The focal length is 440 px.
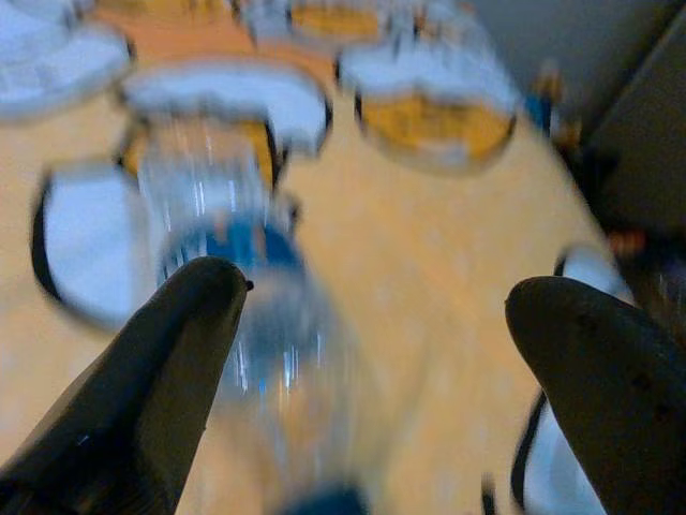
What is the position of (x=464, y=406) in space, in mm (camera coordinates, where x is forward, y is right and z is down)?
(200, 56, 69)

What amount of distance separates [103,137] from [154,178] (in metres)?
0.055

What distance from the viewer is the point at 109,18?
399 millimetres

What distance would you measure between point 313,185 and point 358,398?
143 mm

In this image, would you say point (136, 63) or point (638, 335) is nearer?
point (638, 335)

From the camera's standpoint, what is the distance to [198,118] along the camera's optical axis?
0.309m

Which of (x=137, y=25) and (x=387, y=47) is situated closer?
(x=137, y=25)

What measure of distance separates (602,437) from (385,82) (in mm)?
380

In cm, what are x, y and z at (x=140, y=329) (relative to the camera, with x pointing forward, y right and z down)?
(7.0, -3.2, 1.2)

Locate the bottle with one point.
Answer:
(241, 252)

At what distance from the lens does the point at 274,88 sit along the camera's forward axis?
0.359m

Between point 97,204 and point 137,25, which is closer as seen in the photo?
point 97,204

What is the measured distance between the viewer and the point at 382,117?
1.170ft

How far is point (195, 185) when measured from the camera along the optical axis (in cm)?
26.0

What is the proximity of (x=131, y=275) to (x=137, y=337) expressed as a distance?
158mm

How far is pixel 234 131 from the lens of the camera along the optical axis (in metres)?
0.306

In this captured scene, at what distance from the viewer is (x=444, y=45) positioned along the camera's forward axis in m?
0.502

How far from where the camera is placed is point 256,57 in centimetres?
39.3
